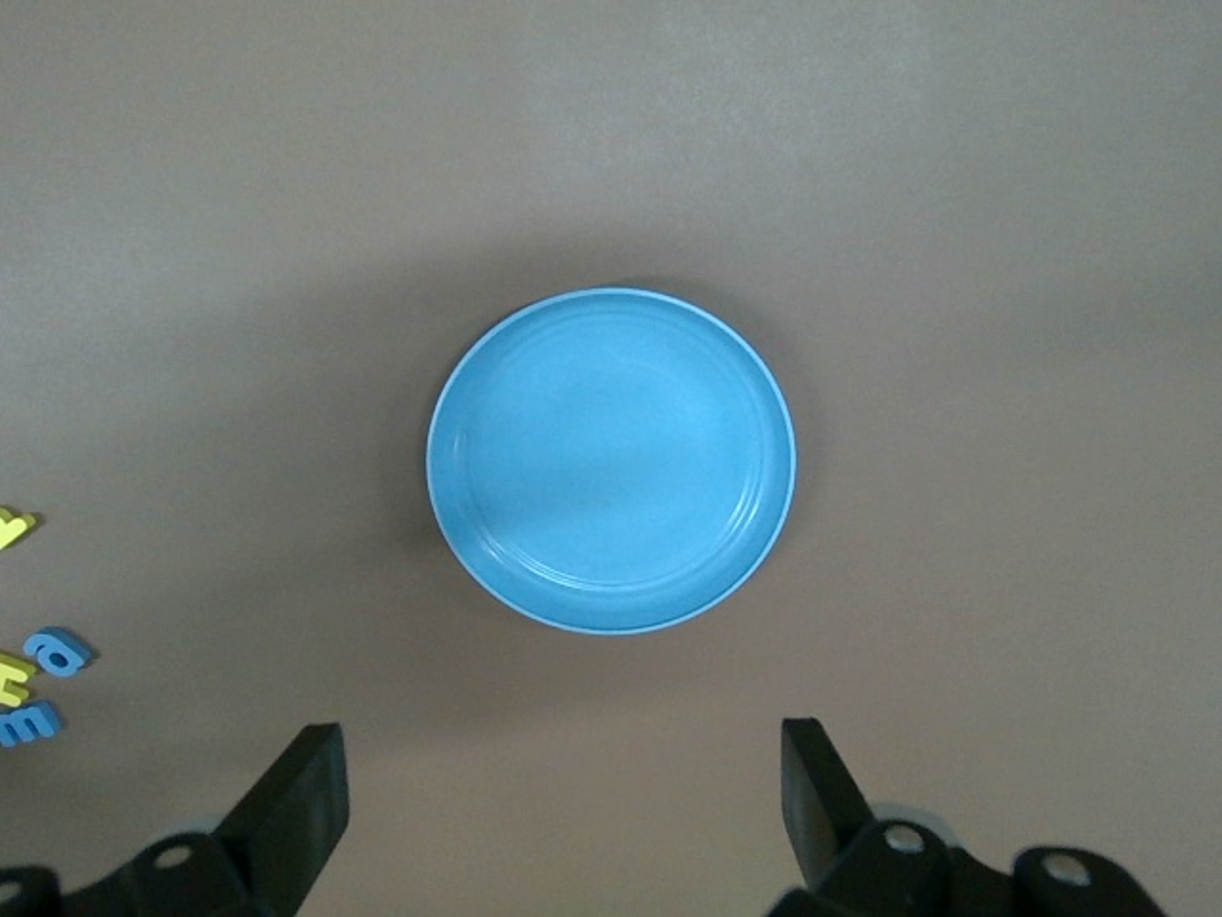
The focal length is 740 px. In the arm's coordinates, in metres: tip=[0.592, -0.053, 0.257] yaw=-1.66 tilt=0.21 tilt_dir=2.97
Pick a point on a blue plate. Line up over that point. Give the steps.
Blue plate: at (611, 459)
Going straight down, the gripper lands at: (597, 419)
Offset right in the picture ≈ 0.008 m
Offset up in the picture ≈ -0.022 m
Picture right, in the arm's axes = (cos(yaw), sin(yaw)) = (cos(-1.66), sin(-1.66)) = (-0.089, -0.996)
Picture up, in the arm's axes = (-sin(yaw), cos(yaw)) = (0.996, -0.089)
Move = offset right × picture right + offset up × picture up = 0.008 × (-0.089, -0.996) + (-0.022) × (0.996, -0.089) = (-0.023, -0.006) m
Target = tip + move = (0.592, -0.053) + (-0.023, -0.006) = (0.569, -0.059) m
Distance to move = √((-0.023)² + (-0.006)²) = 0.024 m
Lined up to begin with (within 0.02 m)? 0.024 ≥ 0.02, so no
